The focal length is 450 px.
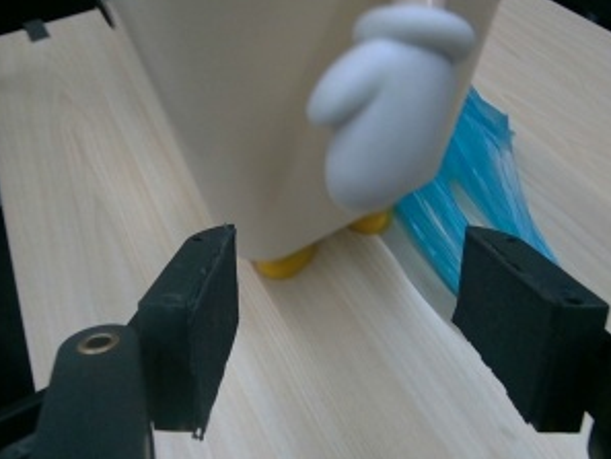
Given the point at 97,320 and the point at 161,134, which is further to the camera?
the point at 161,134

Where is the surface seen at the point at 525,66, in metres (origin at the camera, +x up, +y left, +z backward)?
(0.160, -0.217, -0.434)

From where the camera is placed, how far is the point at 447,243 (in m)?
0.284

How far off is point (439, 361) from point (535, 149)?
0.686ft

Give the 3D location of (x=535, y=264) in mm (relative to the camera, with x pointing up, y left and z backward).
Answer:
(-7, -43, -83)

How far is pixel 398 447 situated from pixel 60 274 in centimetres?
24.8

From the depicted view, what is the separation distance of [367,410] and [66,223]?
10.13 inches

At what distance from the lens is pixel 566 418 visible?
7.5 centimetres

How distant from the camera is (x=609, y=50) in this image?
446 millimetres

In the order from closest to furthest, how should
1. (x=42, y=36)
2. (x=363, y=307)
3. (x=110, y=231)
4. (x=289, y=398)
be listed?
1. (x=289, y=398)
2. (x=363, y=307)
3. (x=110, y=231)
4. (x=42, y=36)

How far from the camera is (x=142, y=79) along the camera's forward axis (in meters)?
0.446

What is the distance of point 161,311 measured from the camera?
6.3cm

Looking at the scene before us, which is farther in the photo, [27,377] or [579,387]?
[27,377]

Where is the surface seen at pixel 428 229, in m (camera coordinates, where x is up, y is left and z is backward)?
(0.000, -0.081, -0.293)

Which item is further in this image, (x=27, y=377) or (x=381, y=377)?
(x=27, y=377)

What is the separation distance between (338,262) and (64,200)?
0.730 feet

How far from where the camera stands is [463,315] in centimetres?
10.1

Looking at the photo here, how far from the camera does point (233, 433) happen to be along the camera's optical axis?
0.809 feet

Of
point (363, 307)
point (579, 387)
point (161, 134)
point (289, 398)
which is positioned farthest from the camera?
point (161, 134)

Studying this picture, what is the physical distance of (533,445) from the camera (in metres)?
0.236

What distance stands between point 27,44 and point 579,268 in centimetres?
58.0

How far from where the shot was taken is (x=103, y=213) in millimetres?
344

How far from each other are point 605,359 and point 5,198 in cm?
40.9
